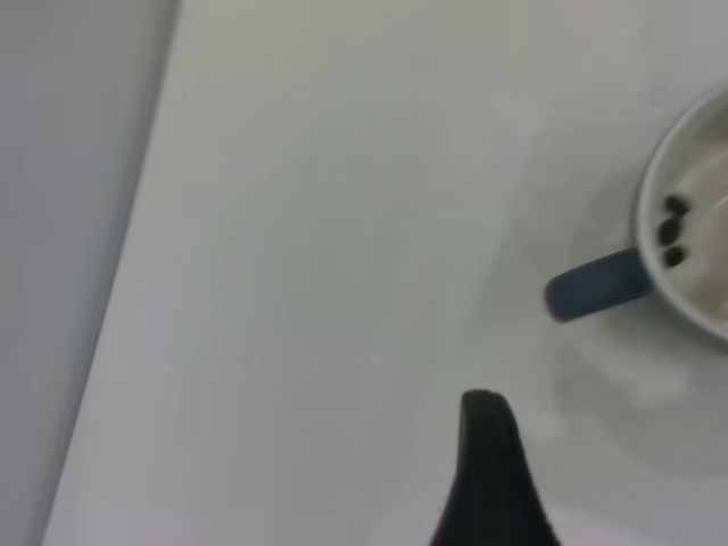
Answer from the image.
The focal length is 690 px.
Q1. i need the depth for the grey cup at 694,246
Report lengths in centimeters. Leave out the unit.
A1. 30.0

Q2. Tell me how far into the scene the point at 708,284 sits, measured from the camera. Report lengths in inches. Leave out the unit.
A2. 11.7

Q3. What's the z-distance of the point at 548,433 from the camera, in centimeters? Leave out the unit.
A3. 32.2

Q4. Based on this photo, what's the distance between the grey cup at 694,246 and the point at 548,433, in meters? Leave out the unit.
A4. 0.105

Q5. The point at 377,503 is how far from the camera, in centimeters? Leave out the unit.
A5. 35.5

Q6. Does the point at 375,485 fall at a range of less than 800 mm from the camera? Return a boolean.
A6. True

